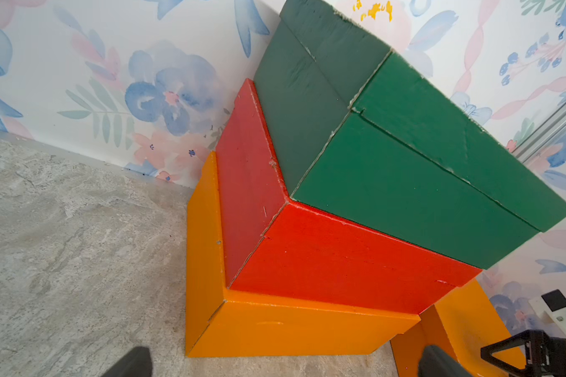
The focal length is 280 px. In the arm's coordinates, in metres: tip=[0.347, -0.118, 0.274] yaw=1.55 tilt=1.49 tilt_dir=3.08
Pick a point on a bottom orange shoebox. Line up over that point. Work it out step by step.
Bottom orange shoebox: pixel (236, 324)
Where the gripper would land: below the image
Error right in the image ≈ 0.042 m
Error up in the image ≈ 0.135 m
Image right, in the arm's axes = (cos(yaw), sin(yaw)) = (cos(1.55), sin(1.55)) = (0.021, 1.000)
Image up, in the arm's axes = (-sin(yaw), cos(yaw)) = (-1.000, 0.021)
Move = error right × image right + error up × image up = 0.042 × (0.021, 1.000) + 0.135 × (-1.000, 0.021) = (-0.134, 0.045) m
New position = tip + move = (0.347, -0.118) + (-0.134, 0.045) = (0.213, -0.073) m
Distance to move = √((-0.134)² + 0.045²) = 0.141 m
Lined up before moving (within 0.02 m)? 0.141 ≥ 0.02, so no
